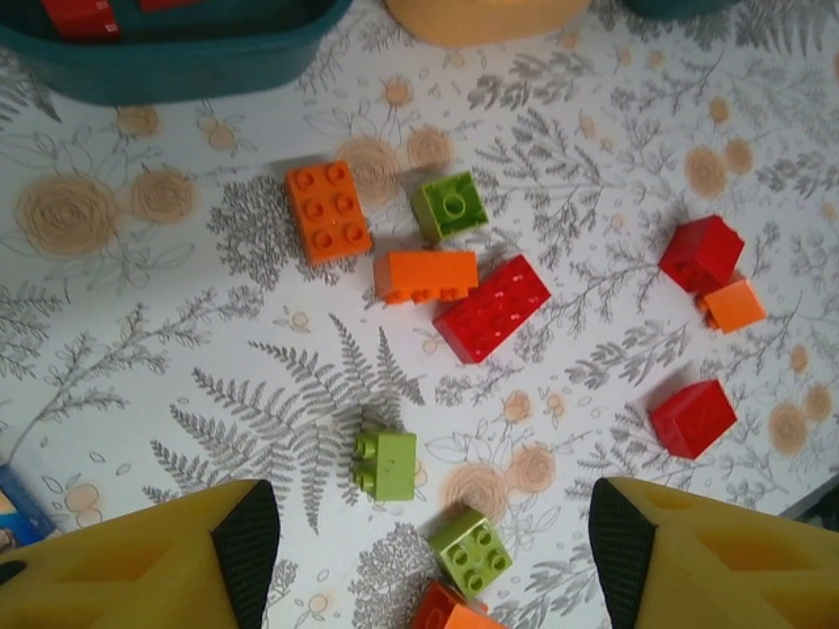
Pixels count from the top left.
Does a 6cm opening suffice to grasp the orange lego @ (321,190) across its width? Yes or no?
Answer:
Yes.
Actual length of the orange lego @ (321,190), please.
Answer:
4.8cm.
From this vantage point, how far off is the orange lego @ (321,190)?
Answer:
25.8cm.
